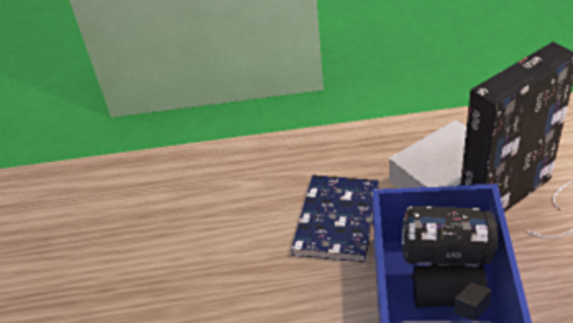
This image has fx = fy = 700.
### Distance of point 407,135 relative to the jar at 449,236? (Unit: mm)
About 430 millimeters

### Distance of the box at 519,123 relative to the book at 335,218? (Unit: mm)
About 350 millimeters

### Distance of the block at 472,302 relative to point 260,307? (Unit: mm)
About 339 millimeters

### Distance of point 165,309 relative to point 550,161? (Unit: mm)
About 712 millimeters

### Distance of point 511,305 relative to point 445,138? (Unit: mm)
About 398 millimeters

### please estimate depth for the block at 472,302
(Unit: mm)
About 966 millimeters

